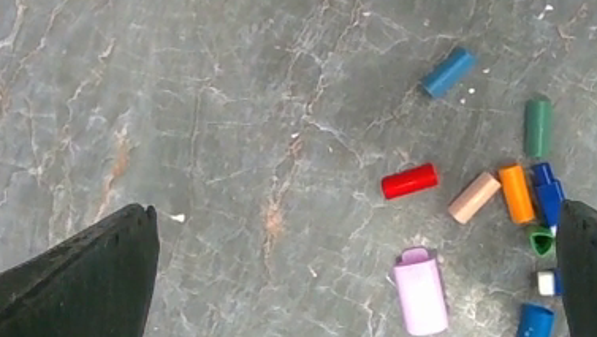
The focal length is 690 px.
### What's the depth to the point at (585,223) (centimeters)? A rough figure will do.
12cm

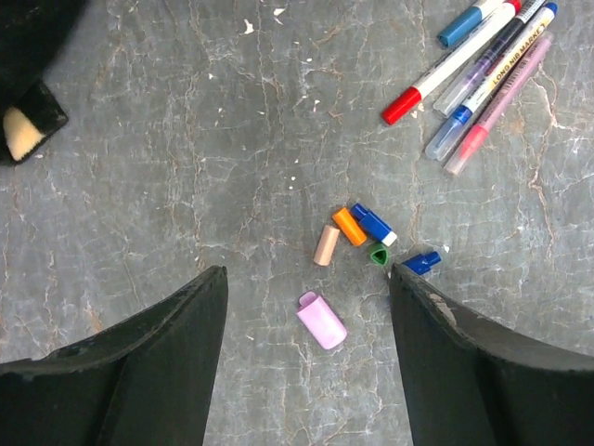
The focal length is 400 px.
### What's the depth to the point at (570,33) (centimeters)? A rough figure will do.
28cm

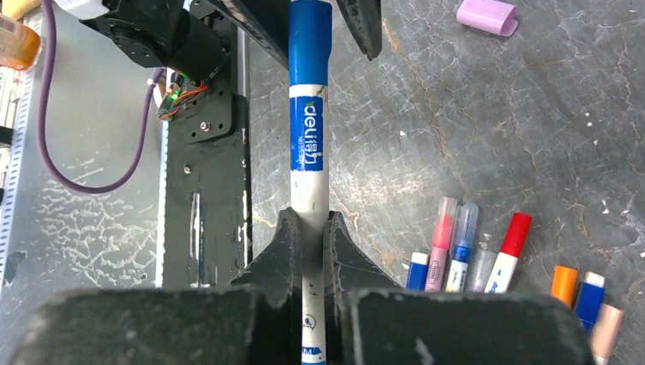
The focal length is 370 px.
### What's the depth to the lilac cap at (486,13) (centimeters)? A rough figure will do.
29cm

